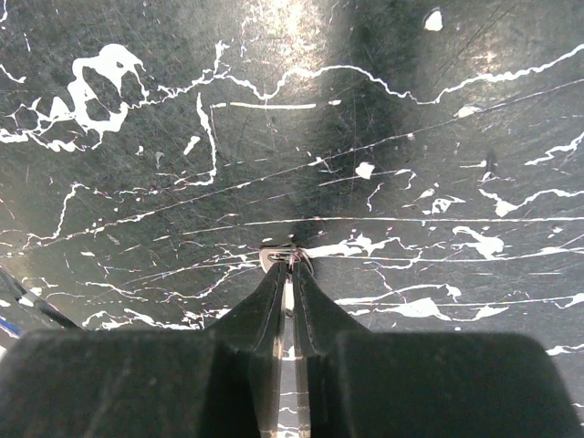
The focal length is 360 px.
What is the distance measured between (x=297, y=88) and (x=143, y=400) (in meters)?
0.100

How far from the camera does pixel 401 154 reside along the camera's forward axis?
0.118 m

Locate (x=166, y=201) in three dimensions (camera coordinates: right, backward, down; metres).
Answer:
(-0.056, -0.159, -0.010)

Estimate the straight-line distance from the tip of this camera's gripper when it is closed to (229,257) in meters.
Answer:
0.039

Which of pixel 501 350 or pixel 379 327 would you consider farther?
pixel 379 327

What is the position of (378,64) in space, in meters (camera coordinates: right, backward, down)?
(0.024, -0.101, -0.045)

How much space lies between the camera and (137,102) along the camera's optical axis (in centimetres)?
12.8

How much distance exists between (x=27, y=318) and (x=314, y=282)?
0.307m

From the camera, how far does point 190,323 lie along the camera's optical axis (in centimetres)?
23.1

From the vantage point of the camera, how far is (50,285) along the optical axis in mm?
241

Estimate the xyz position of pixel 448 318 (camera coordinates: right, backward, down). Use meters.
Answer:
(0.073, -0.168, 0.045)

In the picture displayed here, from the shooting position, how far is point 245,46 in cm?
10.6

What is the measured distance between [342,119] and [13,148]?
0.148m

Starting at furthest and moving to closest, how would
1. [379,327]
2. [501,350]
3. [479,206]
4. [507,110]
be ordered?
[379,327]
[479,206]
[507,110]
[501,350]

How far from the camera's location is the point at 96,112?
0.135 meters

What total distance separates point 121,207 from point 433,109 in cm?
14.1

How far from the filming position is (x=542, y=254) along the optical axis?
13.1 centimetres

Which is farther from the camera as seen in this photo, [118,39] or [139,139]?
[139,139]

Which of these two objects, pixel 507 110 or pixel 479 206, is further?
pixel 479 206

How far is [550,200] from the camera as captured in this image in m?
0.116

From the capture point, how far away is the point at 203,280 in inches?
7.62

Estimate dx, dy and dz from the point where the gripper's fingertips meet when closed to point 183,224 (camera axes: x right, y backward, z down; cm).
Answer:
(-4.9, -1.7, -1.9)

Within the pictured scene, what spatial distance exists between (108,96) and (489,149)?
0.131 m

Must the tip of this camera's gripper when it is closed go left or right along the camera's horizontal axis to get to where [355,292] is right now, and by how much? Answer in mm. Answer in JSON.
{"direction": "right", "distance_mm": 31}

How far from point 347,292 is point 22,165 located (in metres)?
0.164

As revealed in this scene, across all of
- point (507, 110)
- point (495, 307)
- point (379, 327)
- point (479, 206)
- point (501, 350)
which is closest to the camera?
point (501, 350)

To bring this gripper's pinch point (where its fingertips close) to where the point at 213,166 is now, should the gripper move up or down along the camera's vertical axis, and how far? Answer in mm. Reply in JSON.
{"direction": "up", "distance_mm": 42}
